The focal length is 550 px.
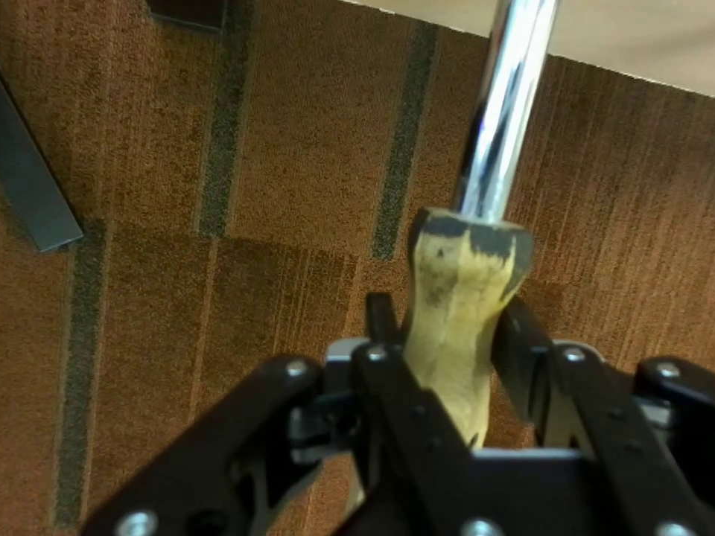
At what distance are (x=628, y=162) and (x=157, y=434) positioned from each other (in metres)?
1.094

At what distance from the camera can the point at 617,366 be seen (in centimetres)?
130.3

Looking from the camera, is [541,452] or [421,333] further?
[421,333]

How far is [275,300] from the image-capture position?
1.033 metres

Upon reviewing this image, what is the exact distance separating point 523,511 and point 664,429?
5.4 cm

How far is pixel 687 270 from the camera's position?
127.0 cm

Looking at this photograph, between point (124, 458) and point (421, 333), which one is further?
point (124, 458)

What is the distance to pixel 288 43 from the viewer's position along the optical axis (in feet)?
3.010

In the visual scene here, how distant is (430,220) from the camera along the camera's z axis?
0.494 ft

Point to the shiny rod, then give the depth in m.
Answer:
[508, 112], 0.150 m

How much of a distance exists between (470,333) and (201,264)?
884 millimetres

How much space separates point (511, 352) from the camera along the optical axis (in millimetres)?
148

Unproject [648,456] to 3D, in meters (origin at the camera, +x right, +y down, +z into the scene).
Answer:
(0.046, 0.030, 0.088)

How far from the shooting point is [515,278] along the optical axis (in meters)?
0.150

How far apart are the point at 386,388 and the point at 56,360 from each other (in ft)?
3.330

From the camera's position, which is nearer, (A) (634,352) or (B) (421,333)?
(B) (421,333)

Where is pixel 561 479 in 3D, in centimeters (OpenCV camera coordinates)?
(3.3, 3.5, 9.1)

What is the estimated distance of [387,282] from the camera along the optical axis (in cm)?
108.4
